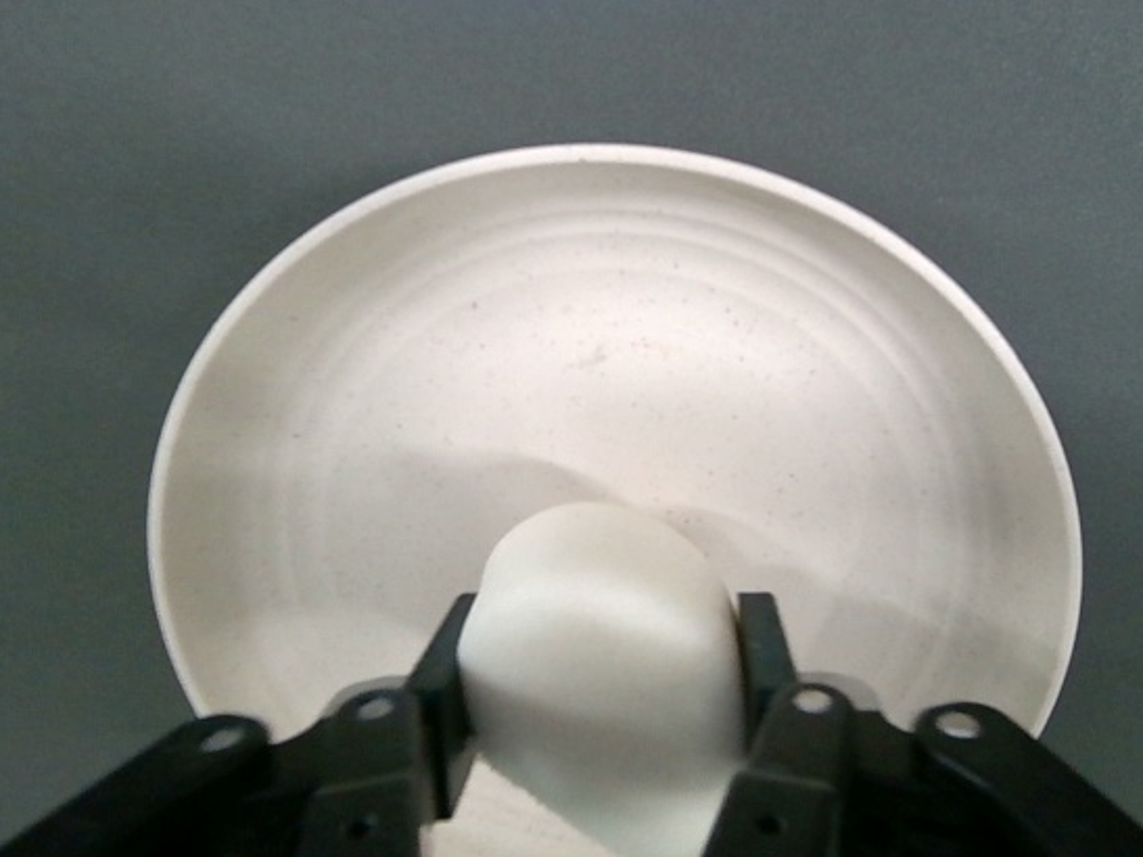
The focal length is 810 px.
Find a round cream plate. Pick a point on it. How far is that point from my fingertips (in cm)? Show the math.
Where the fingertips would meet: at (618, 670), depth ≈ 16.4 cm
Round cream plate: at (678, 335), depth ≈ 17.7 cm
Forward = object depth - fingertip depth = 17.7 - 16.4 = 1.3 cm
Right of the fingertips ≈ 1.2 cm
Down from the fingertips ≈ -6.9 cm
Straight-line distance = √(forward² + right² + down²) = √(1.3² + 1.2² + (-6.9)²) = 7.1 cm
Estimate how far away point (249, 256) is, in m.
0.181
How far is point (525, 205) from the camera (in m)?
0.163
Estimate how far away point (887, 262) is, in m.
0.159
